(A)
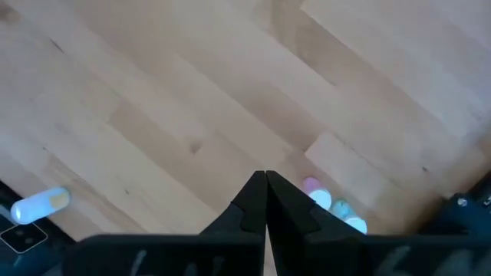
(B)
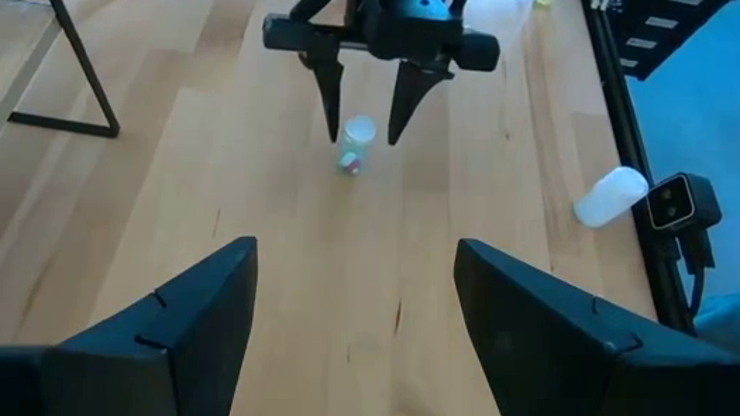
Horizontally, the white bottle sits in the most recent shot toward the right.
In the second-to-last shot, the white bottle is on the left.
